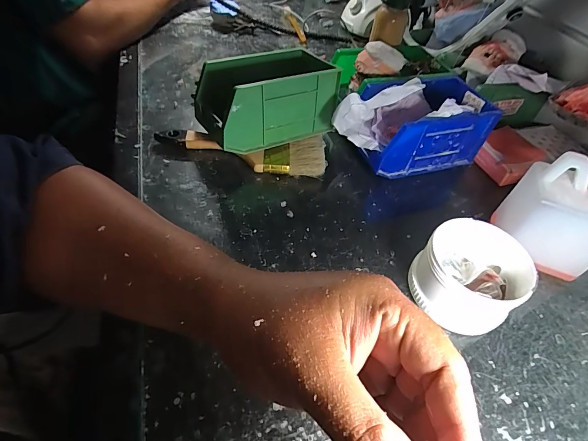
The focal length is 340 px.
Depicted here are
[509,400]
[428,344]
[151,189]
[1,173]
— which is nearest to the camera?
[428,344]

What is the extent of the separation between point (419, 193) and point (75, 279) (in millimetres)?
391

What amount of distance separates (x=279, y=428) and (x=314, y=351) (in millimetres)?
144

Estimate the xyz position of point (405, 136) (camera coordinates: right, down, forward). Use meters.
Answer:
(0.133, -0.101, 0.411)

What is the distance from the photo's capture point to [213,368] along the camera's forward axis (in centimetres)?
28.6

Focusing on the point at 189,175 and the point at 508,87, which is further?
the point at 508,87

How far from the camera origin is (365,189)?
44.4 cm

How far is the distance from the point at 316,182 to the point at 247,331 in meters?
0.29

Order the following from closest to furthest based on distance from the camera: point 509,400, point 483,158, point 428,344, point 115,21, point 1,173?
1. point 428,344
2. point 1,173
3. point 509,400
4. point 483,158
5. point 115,21

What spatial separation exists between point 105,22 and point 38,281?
20.44 inches

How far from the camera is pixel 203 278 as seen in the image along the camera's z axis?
0.21 m

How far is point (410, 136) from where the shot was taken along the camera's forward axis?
41.3 centimetres

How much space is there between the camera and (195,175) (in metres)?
0.43

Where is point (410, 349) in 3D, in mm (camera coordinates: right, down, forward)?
(54, 59, 160)

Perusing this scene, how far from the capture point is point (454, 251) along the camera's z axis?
352 mm

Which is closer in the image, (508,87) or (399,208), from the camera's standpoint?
(399,208)

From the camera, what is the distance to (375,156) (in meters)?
0.43

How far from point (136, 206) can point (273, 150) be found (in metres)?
0.21

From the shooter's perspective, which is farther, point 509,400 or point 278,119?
point 278,119

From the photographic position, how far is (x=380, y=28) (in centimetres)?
52.4

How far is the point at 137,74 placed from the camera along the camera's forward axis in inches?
23.45

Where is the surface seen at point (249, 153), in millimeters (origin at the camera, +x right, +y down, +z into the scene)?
(-56, -84, 435)

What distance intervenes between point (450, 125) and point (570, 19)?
281 millimetres
